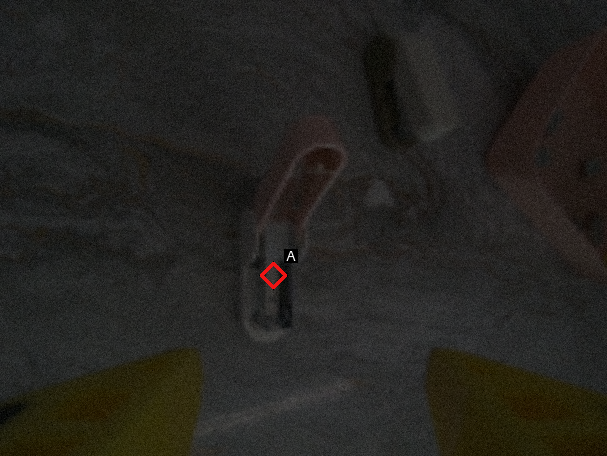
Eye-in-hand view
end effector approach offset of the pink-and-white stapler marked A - 8.2 centimeters
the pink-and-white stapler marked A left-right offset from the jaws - left: 1.9 centimeters
